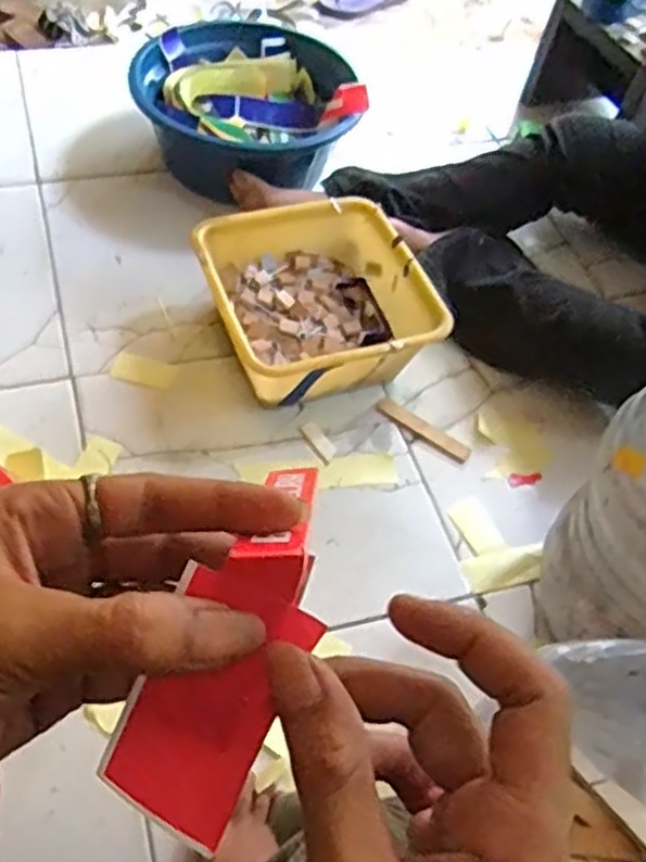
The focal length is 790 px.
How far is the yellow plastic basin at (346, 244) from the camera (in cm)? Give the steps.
Opposite edges: (226, 334), (419, 263)
Actual size ≈ 26.8 cm
Apparent size = √((419 − 226)² + (334 − 263)²) = 206 px
Depth = focal length × actual size / apparent size = 790 × 26.8 / 206 = 102.8 cm
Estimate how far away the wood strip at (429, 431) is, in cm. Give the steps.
Opposite edges: (378, 403), (468, 458)
Actual size ≈ 13.7 cm
Apparent size = √((468 − 378)² + (458 − 403)²) = 105 px
Depth = focal length × actual size / apparent size = 790 × 13.7 / 105 = 103.1 cm
